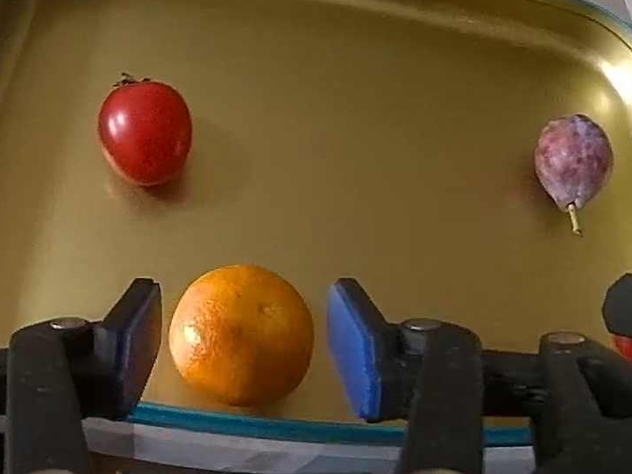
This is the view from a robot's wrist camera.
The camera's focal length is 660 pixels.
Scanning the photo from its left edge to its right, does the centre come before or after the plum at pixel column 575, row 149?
before
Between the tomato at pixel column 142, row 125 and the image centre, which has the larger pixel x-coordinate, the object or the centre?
the centre
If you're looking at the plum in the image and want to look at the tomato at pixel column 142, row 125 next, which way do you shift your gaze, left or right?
left
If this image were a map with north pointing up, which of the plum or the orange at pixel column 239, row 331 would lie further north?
the plum
